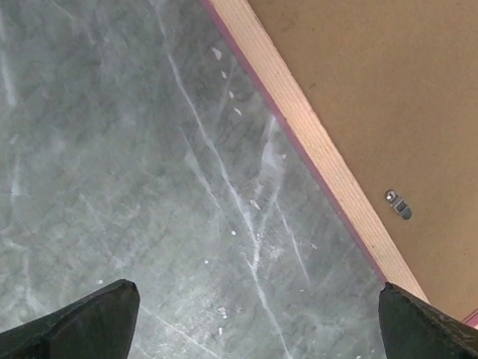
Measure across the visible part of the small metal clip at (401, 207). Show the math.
Physical size ≈ 2.2 cm
Edge pixels: (387, 191), (410, 217)
Size in the image = √((410 − 387)² + (217 − 191)²) = 35 px
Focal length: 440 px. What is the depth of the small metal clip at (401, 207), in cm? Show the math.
Depth = focal length × physical size / size in the image = 440 × 2.2 / 35 = 27.7 cm
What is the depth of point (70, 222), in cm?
22.8
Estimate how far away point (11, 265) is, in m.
0.227
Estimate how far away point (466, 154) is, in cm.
26.5
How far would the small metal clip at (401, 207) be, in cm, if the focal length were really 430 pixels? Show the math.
Depth = focal length × physical size / size in the image = 430 × 2.2 / 35 = 27.0 cm
